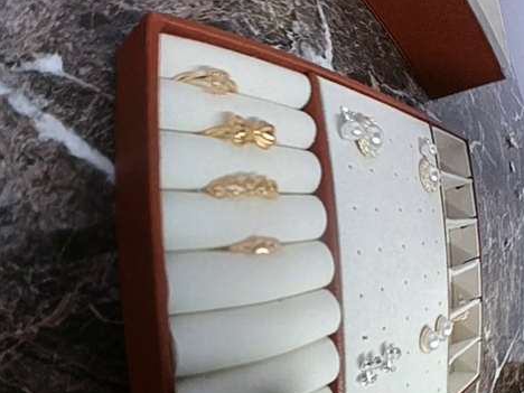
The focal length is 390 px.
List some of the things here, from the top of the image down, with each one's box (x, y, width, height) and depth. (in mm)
1. gold ring: [172, 67, 66, 30]; 96 mm
2. silver earring: [339, 106, 45, 52]; 129 mm
3. gold ring: [199, 114, 78, 36]; 98 mm
4. silver earring: [419, 138, 22, 56]; 159 mm
5. gold ring: [204, 174, 75, 25]; 97 mm
6. gold ring: [227, 236, 54, 19]; 98 mm
7. silver earring: [381, 344, 21, 29]; 129 mm
8. silver earring: [358, 355, 26, 31]; 120 mm

